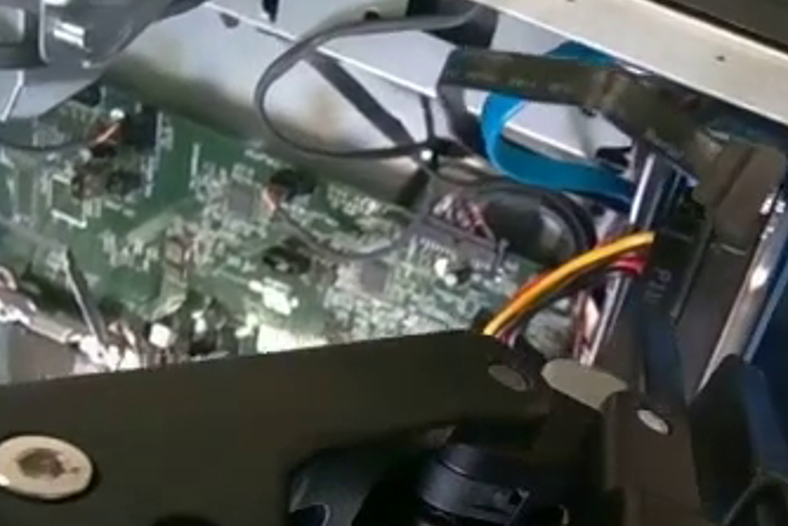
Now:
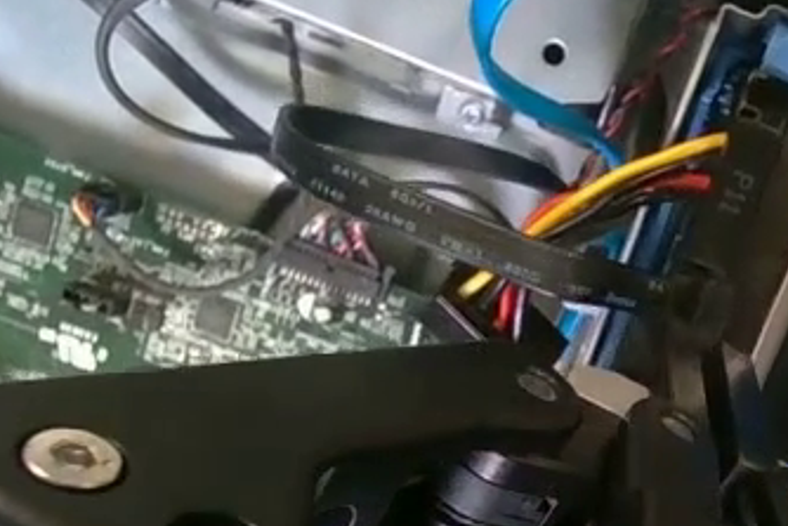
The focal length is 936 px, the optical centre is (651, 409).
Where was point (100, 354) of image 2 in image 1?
[293, 302]
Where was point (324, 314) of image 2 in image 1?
[451, 279]
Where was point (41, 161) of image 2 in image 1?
[243, 152]
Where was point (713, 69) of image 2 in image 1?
[663, 178]
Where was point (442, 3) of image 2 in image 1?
hidden
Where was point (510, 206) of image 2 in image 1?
hidden
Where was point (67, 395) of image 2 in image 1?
on the gripper
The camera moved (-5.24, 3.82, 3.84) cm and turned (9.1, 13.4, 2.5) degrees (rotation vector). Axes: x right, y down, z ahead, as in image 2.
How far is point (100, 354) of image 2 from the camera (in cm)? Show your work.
Same point in image 1: (293, 302)
Lens distortion: small
Corrected for the turn = (293, 302) rotated by (-9.1, -13.4, -2.5) degrees = (12, 471)
Disparity in y = 471 - 354 = 117 px
Pixels from centre = 471 - 409 = 62 px
Depth = (focal length * move down - pixels from centre * move ahead) / disparity = (936 * 3.82 - 62 * 3.84) / 117 = (3575.52 - 238.08) / 117 = 3337.44 / 117 = 28.5 cm
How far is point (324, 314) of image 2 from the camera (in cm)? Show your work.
Same point in image 1: (451, 279)
Lens distortion: small
Corrected for the turn = (451, 279) rotated by (-9.1, -13.4, -2.5) degrees = (205, 439)
Disparity in y = 439 - 314 = 125 px
Pixels from centre = 439 - 409 = 30 px
Depth = (focal length * move down - pixels from centre * move ahead) / disparity = (936 * 3.82 - 30 * 3.84) / 125 = (3575.52 - 115.2) / 125 = 3460.32 / 125 = 27.7 cm
